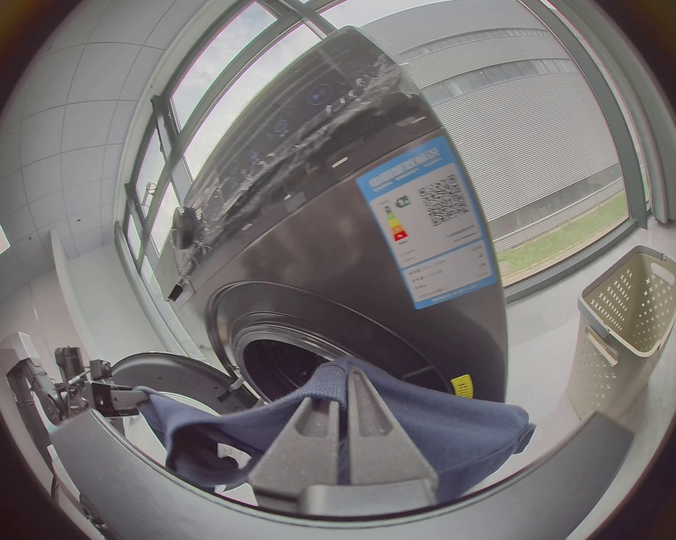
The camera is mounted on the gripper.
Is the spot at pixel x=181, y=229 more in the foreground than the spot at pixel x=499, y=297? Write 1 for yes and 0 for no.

0

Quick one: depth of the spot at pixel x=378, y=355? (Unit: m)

0.191 metres.

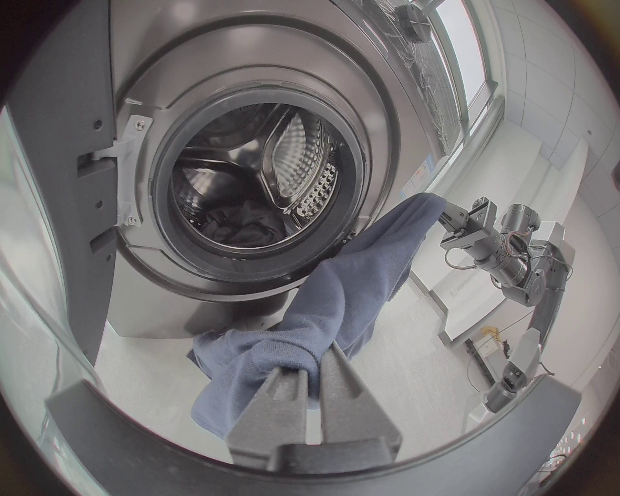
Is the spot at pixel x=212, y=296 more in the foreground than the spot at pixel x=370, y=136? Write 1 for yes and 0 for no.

0

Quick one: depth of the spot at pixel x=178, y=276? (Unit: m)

0.242 metres.

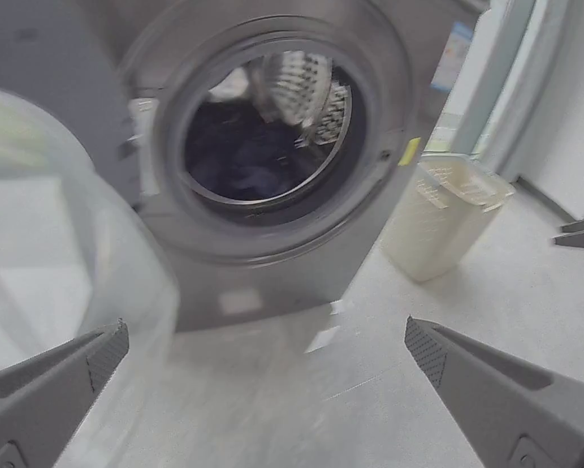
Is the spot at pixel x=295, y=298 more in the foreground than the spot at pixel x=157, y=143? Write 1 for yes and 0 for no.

0

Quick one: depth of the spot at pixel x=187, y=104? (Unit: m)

0.287 metres.

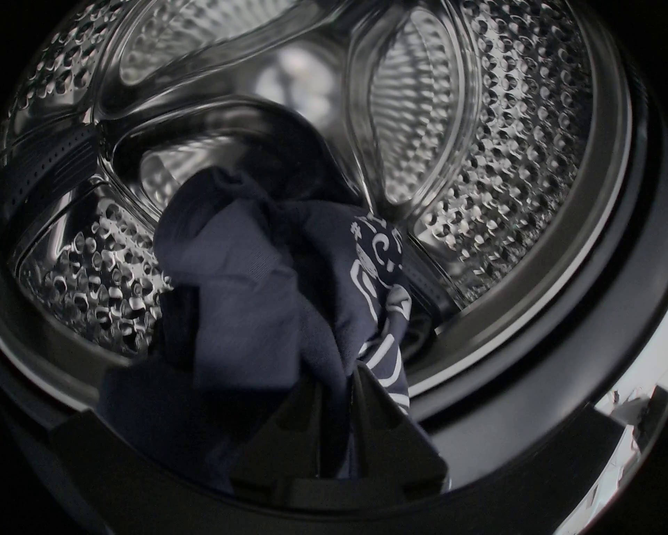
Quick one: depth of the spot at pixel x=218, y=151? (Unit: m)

0.158 metres.

